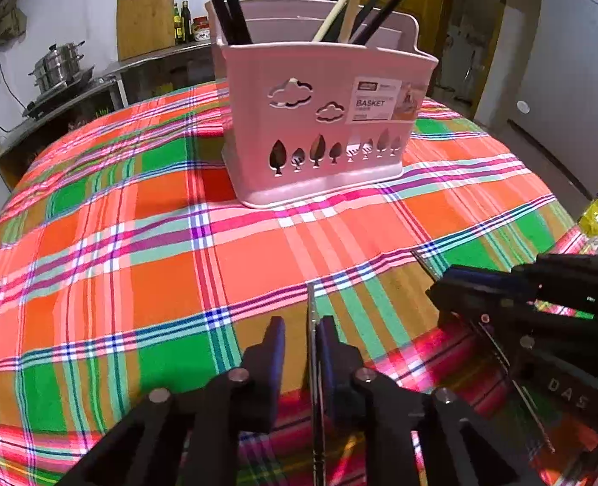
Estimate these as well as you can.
Give me the depth of the checked bench at (92, 228).
=> 156 mm
What is the depth value of point (189, 83)?
=> 1133 mm
What is the depth value of point (240, 255)?
=> 151 mm
What is the distance between the camera and point (392, 220)?
=> 173 mm
What is the Euclidean distance between point (392, 220) and the checked bench at (92, 228)?
=> 226 mm
What distance is point (140, 214) from the camera at?
=> 165 mm
